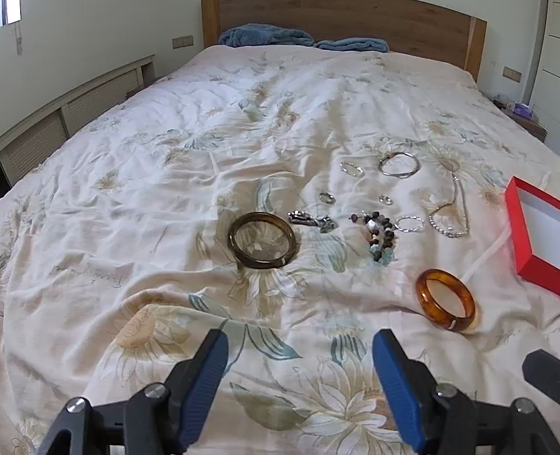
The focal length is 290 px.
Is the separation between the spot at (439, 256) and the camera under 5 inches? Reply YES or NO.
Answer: NO
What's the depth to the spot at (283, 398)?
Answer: 7.1 inches
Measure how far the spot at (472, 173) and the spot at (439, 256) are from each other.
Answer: 9.7 inches
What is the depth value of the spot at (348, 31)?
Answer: 58.2 inches
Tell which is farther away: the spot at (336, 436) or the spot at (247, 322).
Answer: the spot at (247, 322)
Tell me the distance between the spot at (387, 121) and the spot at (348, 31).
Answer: 52.3 inches
